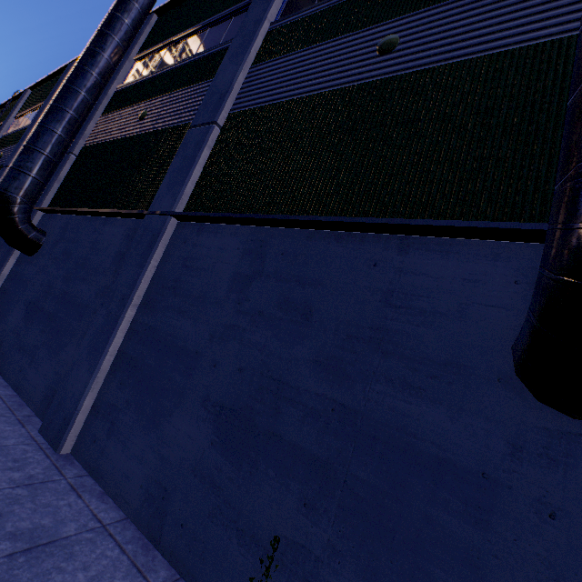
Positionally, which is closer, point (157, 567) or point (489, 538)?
point (489, 538)

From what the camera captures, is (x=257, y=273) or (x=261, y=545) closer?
(x=261, y=545)

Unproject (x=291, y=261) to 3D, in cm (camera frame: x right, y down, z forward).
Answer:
(1, -46, 454)

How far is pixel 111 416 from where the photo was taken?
5.20m

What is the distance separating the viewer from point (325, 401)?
354 cm

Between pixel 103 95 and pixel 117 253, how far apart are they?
8.98 metres

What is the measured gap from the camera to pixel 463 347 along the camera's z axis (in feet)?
10.1

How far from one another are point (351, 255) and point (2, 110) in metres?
34.1

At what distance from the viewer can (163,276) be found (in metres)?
5.95

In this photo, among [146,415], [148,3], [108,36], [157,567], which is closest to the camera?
[157,567]

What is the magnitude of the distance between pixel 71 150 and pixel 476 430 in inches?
583

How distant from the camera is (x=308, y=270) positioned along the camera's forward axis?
14.2 feet

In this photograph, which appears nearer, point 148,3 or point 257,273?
point 257,273

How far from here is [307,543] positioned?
3096 millimetres

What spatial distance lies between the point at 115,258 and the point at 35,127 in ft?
20.9

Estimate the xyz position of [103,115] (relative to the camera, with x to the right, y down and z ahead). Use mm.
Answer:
(-7436, -6932, 11523)

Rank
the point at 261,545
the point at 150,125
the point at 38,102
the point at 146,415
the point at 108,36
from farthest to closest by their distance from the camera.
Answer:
the point at 38,102 → the point at 108,36 → the point at 150,125 → the point at 146,415 → the point at 261,545

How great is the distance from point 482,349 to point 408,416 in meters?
1.03

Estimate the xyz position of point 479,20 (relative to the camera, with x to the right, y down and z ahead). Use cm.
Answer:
(292, -419, 450)

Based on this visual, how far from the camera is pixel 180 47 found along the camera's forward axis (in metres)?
10.6

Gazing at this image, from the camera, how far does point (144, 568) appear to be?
3.53 m

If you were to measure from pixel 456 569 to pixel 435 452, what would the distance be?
2.92ft

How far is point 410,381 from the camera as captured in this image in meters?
3.19
